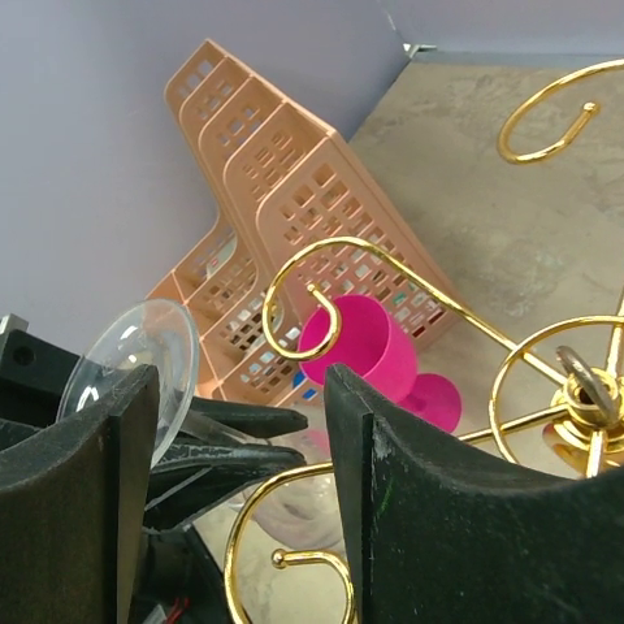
left or right from the gripper to the gold rack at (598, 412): right
distance from camera to the gold rack (centimetres): 13
